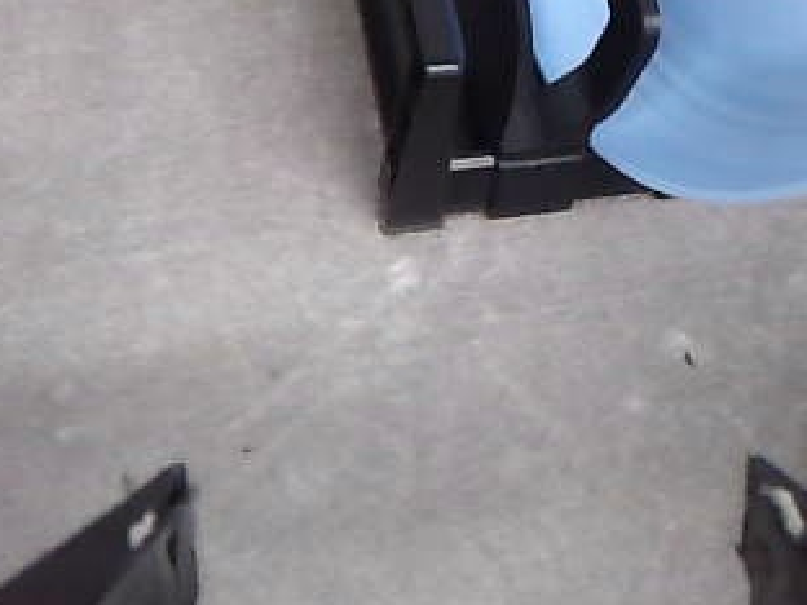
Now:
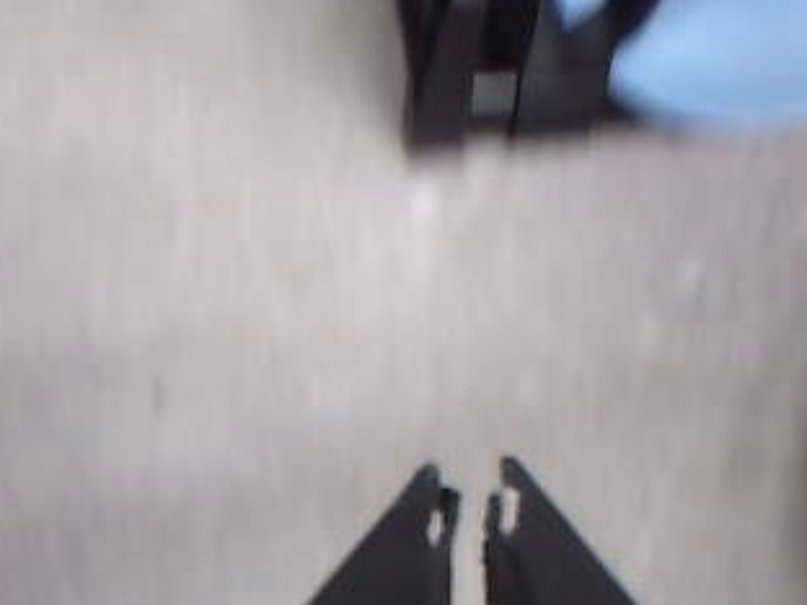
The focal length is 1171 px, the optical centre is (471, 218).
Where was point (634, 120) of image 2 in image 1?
[616, 193]
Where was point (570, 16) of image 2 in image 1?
[550, 75]
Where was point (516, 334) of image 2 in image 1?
[499, 415]
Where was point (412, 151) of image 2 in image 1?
[389, 231]
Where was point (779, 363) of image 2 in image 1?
[771, 438]
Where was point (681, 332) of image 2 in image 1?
[669, 408]
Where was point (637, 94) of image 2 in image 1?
[617, 172]
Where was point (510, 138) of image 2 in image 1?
[490, 215]
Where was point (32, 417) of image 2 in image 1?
out of view
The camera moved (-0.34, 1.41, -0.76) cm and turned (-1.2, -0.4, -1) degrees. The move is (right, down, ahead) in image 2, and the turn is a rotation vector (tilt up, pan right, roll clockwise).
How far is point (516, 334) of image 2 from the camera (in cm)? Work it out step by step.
Match in image 1: (499, 415)
Lens distortion: small
Corrected for the turn = (499, 415) rotated by (1.2, 0.4, 1) degrees = (504, 390)
Disparity in y = 390 − 334 = 56 px
Pixels from centre = 390 − 218 = 172 px
Depth = (focal length × move down − pixels from centre × move ahead) ÷ disparity = (1171 × 1.41 − 172 × (-0.76)) ÷ 56 = (1651.11 − (-130.72)) ÷ 56 = 1781.83 ÷ 56 = 31.8 cm
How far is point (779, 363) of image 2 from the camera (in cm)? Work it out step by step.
Match in image 1: (771, 438)
Lens distortion: small
Corrected for the turn = (771, 438) rotated by (1.2, 0.4, 1) degrees = (775, 418)
Disparity in y = 418 − 363 = 55 px
Pixels from centre = 418 − 218 = 200 px
Depth = (focal length × move down − pixels from centre × move ahead) ÷ disparity = (1171 × 1.41 − 200 × (-0.76)) ÷ 55 = (1651.11 − (-152)) ÷ 55 = 1803.11 ÷ 55 = 32.8 cm
